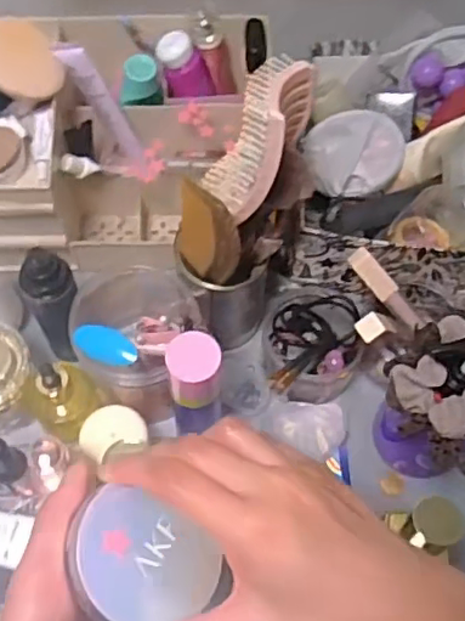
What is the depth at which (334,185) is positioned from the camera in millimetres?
607

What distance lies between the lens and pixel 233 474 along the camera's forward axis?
30.3 cm

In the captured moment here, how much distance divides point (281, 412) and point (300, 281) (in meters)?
0.119

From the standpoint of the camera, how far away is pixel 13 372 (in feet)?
1.757

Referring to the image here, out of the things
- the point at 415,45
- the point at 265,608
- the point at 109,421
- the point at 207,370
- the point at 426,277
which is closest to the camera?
the point at 265,608

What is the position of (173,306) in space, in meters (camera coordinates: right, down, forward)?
(-0.053, -0.002, 0.622)

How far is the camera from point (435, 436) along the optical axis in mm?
438

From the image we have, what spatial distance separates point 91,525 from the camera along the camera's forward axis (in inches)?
12.13

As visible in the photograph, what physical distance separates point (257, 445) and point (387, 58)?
18.45 inches

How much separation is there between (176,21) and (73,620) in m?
0.499

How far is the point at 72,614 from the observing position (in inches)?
12.01

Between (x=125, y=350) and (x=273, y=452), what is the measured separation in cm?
18.4

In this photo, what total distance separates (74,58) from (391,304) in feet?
1.045

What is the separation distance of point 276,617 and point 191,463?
77 mm

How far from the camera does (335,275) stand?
605 millimetres

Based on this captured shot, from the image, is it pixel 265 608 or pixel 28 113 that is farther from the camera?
pixel 28 113

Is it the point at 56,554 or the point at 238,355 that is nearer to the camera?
the point at 56,554

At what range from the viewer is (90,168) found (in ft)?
1.951

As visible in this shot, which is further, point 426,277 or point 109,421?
point 426,277

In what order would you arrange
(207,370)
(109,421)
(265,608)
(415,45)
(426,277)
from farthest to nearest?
(415,45), (426,277), (109,421), (207,370), (265,608)

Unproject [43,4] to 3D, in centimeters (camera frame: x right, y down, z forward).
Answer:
(-20.3, -32.5, 77.5)

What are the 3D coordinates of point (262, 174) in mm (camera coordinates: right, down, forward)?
(19, -85, 444)

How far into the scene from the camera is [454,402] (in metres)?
0.432
